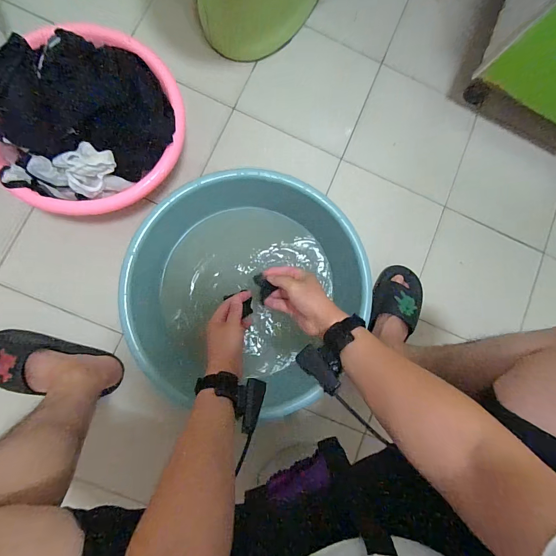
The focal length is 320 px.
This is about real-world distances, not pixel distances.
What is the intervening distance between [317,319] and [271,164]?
50.9 cm

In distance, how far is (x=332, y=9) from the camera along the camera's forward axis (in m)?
0.83

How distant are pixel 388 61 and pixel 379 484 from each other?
3.146ft

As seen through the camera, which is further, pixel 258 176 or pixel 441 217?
pixel 441 217

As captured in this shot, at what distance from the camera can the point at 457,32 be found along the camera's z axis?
2.864ft

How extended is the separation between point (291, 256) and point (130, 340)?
37.1cm

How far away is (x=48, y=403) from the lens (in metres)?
0.50

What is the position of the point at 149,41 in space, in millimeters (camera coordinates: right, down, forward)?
(-318, -587, 768)

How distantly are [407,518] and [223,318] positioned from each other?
1.137 feet

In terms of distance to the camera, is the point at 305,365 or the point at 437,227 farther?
the point at 437,227

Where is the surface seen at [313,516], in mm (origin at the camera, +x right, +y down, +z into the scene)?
(44, 292, 418)

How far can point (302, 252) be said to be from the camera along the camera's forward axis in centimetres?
74.4

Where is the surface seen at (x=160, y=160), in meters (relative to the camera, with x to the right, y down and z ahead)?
(-0.230, -0.233, 0.627)

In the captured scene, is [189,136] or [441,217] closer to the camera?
[189,136]

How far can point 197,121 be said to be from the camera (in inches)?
29.25

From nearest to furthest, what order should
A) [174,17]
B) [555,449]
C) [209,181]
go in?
[555,449], [209,181], [174,17]

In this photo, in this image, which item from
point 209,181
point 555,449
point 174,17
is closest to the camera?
point 555,449

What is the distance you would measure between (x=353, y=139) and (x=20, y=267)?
0.85m

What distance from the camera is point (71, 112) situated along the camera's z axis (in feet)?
1.83

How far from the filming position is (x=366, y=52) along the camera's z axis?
83.6 centimetres

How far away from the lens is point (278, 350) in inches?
28.06

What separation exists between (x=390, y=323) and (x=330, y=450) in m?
0.31

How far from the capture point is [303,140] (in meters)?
0.83
